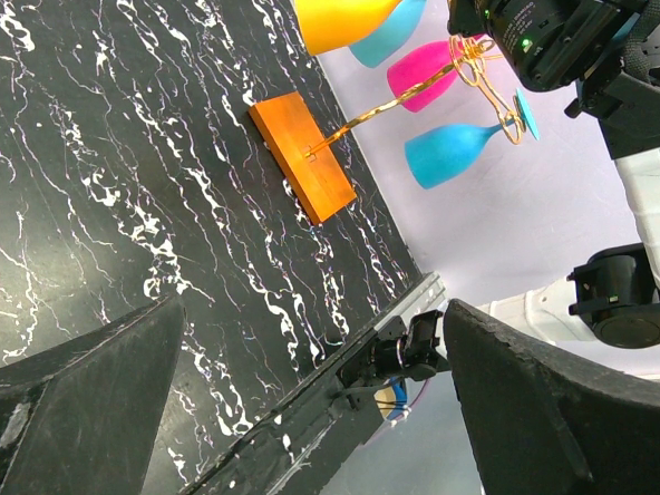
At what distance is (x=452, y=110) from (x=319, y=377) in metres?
0.52

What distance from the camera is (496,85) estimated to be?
0.74 m

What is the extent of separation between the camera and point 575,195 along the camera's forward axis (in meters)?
0.73

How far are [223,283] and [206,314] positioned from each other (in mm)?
48

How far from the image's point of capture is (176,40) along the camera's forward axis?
0.62 m

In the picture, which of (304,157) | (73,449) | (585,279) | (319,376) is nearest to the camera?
(73,449)

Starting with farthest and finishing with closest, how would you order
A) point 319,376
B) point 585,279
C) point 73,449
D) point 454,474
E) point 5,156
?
point 454,474 > point 319,376 > point 585,279 > point 5,156 > point 73,449

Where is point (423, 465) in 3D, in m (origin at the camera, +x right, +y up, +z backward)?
(0.156, -0.366, -0.736)

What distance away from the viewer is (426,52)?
0.64 metres

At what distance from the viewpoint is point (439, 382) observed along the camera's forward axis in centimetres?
84.0

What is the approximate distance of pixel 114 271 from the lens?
461mm

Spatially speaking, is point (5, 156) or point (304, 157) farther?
point (304, 157)

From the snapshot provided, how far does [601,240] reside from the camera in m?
0.74

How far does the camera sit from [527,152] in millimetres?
749

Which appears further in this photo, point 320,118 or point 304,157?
point 320,118

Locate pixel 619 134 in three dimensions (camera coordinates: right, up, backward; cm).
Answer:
(20.5, 8.0, -31.2)

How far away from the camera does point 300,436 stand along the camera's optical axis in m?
0.57

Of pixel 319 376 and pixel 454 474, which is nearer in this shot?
pixel 319 376

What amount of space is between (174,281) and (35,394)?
45.9cm

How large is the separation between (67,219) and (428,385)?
65.3cm

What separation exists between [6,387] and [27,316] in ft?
1.31

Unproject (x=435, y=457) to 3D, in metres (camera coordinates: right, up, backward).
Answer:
(0.184, -0.367, -0.765)

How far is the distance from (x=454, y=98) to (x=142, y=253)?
59.2 centimetres
